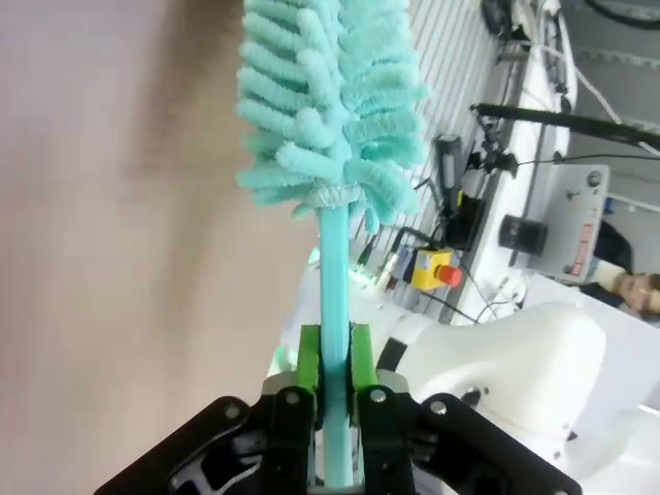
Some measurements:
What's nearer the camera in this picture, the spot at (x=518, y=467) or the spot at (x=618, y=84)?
The spot at (x=518, y=467).
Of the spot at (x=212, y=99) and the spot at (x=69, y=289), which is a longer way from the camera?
The spot at (x=212, y=99).
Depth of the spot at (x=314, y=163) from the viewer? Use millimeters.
Approx. 123 mm.
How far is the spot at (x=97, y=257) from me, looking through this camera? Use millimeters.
Approx. 200 mm.
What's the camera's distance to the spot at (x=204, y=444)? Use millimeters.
Approx. 89 mm.
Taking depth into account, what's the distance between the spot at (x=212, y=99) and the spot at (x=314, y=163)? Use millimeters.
Approx. 146 mm.
